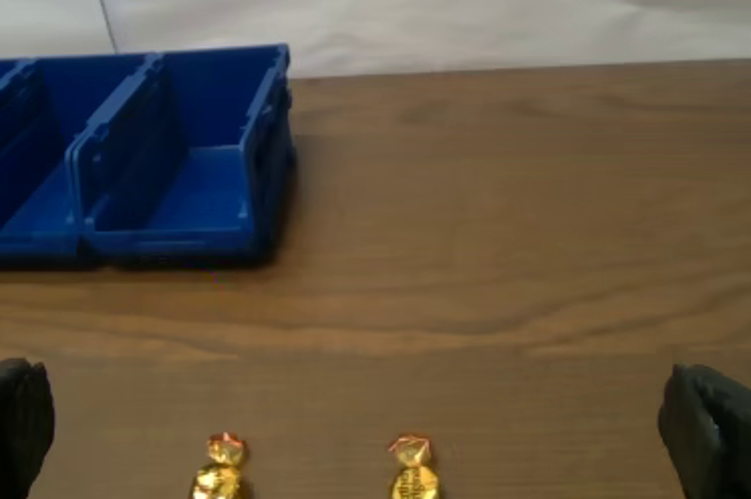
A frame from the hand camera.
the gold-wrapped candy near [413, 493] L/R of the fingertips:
right
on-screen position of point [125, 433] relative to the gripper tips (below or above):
below
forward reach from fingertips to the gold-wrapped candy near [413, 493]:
86 millimeters
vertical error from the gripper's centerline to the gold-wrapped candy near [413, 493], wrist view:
down 153 millimeters
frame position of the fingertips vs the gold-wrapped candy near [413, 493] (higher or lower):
higher
